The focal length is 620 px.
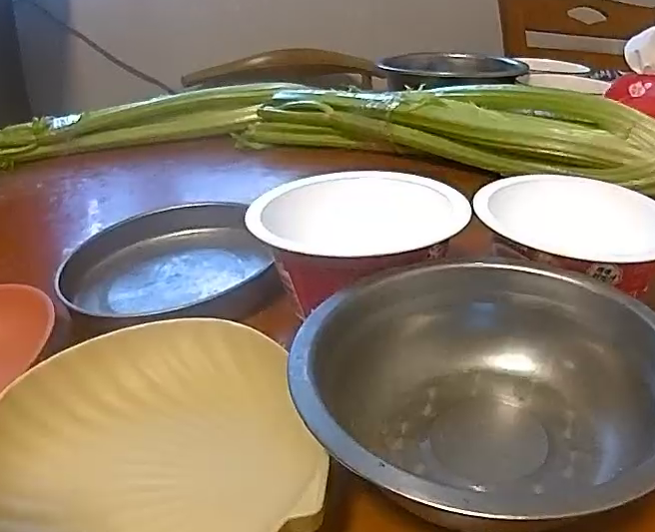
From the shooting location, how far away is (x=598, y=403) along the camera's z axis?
22.0 centimetres

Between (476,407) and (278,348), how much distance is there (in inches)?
3.29

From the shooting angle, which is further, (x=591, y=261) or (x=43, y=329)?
(x=43, y=329)

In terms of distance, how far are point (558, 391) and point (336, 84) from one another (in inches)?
50.90

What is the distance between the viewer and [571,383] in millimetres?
234

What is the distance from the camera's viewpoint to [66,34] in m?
1.38

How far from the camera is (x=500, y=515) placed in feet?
0.47

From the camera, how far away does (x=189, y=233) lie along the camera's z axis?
0.41 m

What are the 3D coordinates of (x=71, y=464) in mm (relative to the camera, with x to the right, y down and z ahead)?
(-100, 73, 214)

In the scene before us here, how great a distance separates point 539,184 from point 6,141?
0.61m

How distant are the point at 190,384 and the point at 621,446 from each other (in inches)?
6.82

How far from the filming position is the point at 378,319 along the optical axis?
24.6 centimetres

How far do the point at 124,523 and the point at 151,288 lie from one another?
17.7 cm

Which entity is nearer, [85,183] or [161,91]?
[85,183]

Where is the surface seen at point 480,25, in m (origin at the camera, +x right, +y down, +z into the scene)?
(0.365, -0.606, 1.409)

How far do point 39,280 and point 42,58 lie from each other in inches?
50.09

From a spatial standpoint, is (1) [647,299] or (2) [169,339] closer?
(2) [169,339]

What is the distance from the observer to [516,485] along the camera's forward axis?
0.657ft

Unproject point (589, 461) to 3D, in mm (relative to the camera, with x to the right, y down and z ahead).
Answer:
(97, 70, 204)

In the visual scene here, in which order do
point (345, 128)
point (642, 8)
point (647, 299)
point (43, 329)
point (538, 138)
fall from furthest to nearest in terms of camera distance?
point (642, 8) → point (345, 128) → point (538, 138) → point (647, 299) → point (43, 329)

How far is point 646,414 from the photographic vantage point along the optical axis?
195mm

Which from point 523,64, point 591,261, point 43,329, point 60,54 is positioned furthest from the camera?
point 60,54

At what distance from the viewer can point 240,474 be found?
207mm
